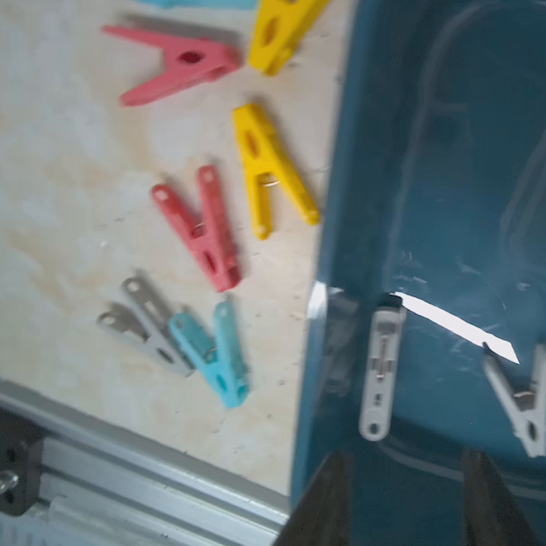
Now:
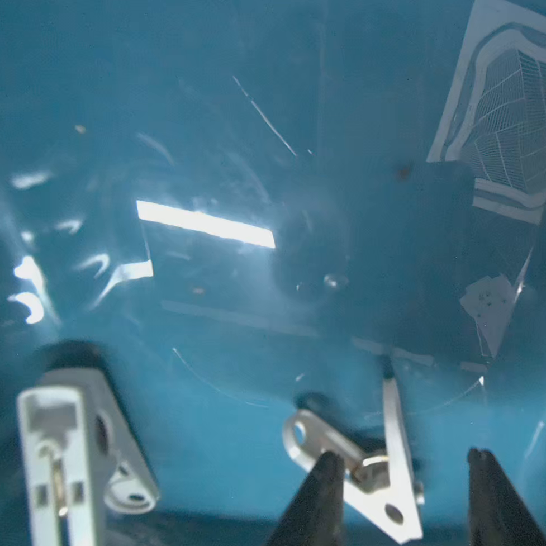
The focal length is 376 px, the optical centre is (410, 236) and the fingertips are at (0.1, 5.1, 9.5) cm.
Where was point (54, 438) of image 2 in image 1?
[387, 335]
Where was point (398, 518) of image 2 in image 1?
[533, 435]
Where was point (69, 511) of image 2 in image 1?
[384, 374]
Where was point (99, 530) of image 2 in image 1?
[395, 385]
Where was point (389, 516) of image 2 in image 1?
[529, 431]
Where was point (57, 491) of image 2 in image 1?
[380, 364]
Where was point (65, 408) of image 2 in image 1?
[390, 323]
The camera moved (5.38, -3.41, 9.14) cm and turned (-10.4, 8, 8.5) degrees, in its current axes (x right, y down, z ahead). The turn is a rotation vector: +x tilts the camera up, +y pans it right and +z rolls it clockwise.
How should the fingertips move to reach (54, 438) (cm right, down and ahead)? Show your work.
Same point in image 1: (387, 335)
Lens distortion: small
Without the rotation = (387, 335) rotated by (10.4, -8, -8.5) degrees = (345, 272)
Disparity in x = 345 - 54 = 291 px
Pixels from centre = 345 - 410 = -65 px
Depth = (focal length · move right - pixels from centre · move ahead) / disparity = (376 · 5.38 - (-65) · 9.14) / 291 = (2022.88 - (-594.1)) / 291 = 2616.98 / 291 = 9.0 cm
Right of the camera ≈ -8.5 cm
Down from the camera ≈ 4.5 cm
From the fingertips = (right, down, depth) - fingertips = (-8.5, 4.5, 9.0) - (0.1, 5.1, 9.5) = (-8.6, -0.6, -0.5) cm
Between the fingers? no
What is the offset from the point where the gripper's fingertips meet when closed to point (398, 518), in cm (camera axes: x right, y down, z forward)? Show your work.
Same point in image 1: (533, 435)
Lens distortion: small
Without the rotation = (533, 435) rotated by (10.4, -8, -8.5) degrees = (491, 335)
Disparity in y = 335 - 518 = -183 px
Pixels from centre = 335 - 236 = 99 px
Depth = (focal length · move down - pixels from centre · move ahead) / disparity = (376 · (-3.41) - 99 · 9.14) / (-183) = (-1282.16 - 904.86) / (-183) = -2187.02 / (-183) = 12.0 cm
Right of the camera ≈ -0.4 cm
Down from the camera ≈ 8.4 cm
From the fingertips = (right, down, depth) - fingertips = (-0.4, 8.4, 12.0) - (0.1, 5.1, 9.5) = (-0.5, 3.3, 2.5) cm
Between the fingers? no
